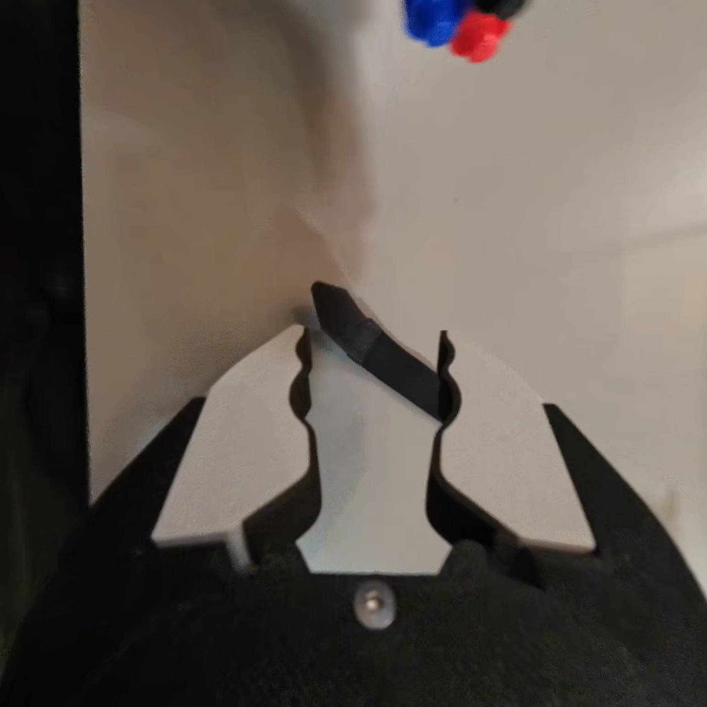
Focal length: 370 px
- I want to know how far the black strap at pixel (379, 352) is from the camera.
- About 18.5 centimetres.
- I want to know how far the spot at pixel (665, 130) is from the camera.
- About 25.6 centimetres.
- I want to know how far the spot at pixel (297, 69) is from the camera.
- About 16.7 centimetres.
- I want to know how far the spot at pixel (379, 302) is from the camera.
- About 18.8 centimetres.
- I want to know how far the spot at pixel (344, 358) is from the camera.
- About 18.3 centimetres.
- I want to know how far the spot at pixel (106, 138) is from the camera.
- About 14.6 centimetres.
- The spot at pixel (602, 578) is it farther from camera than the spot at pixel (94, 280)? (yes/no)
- No.
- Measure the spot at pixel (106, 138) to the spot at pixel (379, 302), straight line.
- About 12.8 centimetres.
